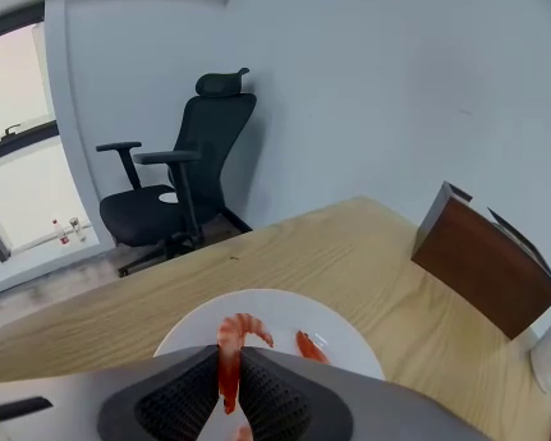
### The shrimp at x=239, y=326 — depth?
4.4 inches or so.

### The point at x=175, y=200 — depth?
36.7 inches or so.

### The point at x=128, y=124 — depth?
35.9 inches or so.

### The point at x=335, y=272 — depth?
7.9 inches or so.

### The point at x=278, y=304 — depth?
5.7 inches or so.

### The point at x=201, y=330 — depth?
4.4 inches or so.

